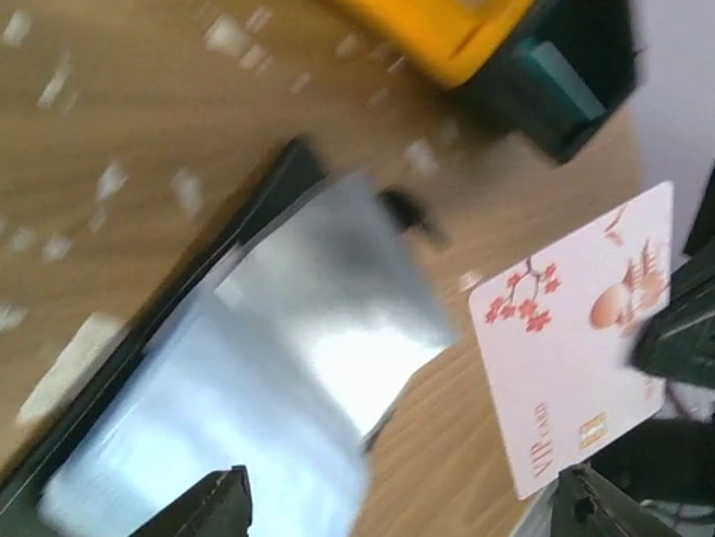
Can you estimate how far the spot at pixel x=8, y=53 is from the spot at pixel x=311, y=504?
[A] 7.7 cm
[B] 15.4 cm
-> B
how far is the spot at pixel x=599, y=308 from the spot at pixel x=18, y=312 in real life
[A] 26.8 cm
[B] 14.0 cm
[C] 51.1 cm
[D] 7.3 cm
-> B
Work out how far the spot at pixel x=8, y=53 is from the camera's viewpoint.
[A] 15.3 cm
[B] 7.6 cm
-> A
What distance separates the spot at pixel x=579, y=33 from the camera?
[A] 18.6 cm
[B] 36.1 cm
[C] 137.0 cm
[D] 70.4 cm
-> B
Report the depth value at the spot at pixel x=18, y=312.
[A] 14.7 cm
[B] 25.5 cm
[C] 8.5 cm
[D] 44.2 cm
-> A
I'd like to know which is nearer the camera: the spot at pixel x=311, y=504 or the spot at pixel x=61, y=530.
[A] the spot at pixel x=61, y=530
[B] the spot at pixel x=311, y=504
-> A
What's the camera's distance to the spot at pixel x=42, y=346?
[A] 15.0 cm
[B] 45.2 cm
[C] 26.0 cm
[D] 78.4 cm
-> A
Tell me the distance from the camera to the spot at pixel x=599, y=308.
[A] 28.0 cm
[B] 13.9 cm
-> B
